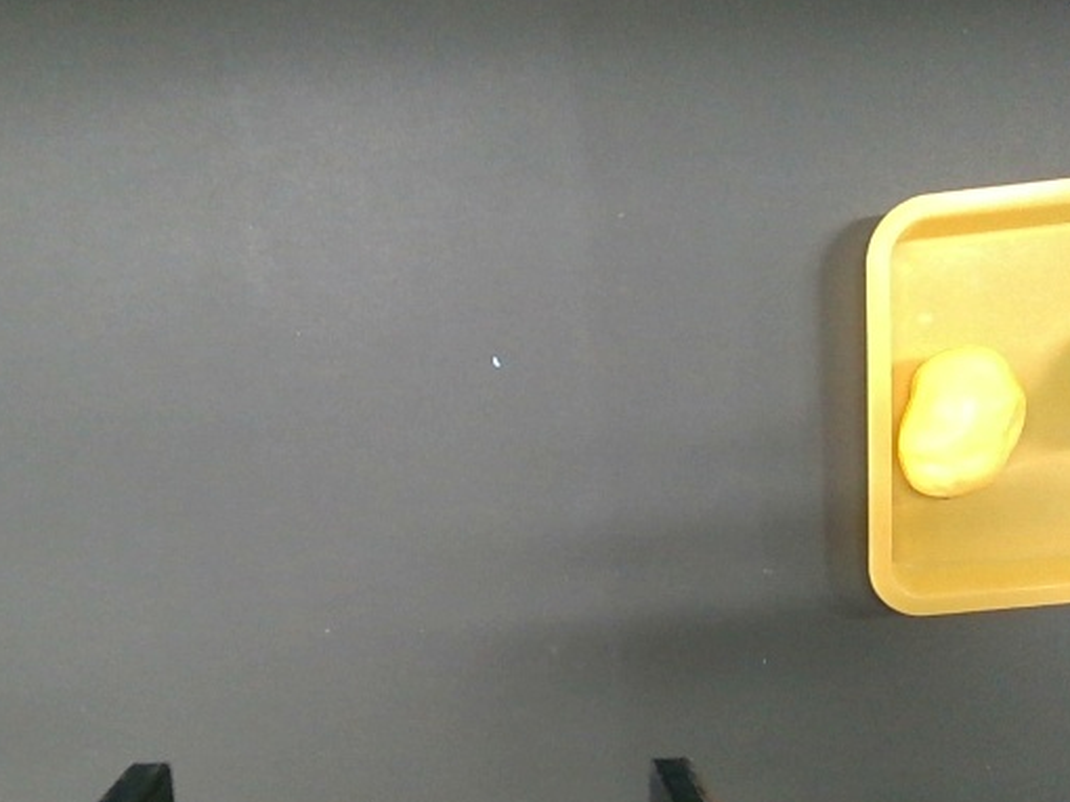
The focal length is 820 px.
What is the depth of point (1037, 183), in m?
0.478
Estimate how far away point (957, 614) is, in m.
0.559
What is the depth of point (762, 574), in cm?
55.8
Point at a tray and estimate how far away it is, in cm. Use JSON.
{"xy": [1016, 271], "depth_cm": 51.0}
